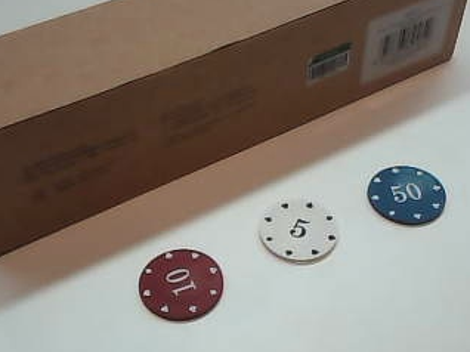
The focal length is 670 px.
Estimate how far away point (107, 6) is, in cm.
32.3
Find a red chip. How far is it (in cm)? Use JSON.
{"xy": [179, 284], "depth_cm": 30.0}
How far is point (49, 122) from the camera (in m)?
0.279
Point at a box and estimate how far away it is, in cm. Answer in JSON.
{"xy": [201, 67], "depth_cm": 30.5}
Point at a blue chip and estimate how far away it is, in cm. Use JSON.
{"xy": [407, 197], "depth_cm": 33.3}
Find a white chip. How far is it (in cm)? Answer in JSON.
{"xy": [297, 231], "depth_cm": 31.9}
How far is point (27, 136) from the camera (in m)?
0.278
